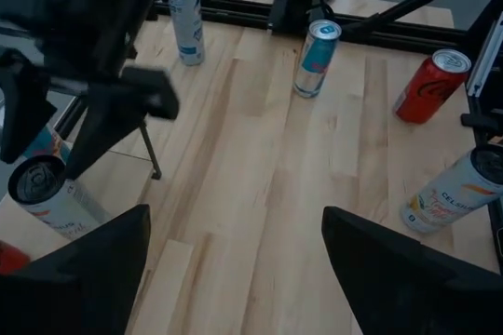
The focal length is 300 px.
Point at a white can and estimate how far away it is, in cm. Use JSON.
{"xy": [54, 198], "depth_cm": 28.0}
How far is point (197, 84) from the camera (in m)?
0.63
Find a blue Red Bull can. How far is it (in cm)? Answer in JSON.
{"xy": [318, 50], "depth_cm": 51.2}
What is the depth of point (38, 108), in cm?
27.4
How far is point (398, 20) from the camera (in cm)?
71.0
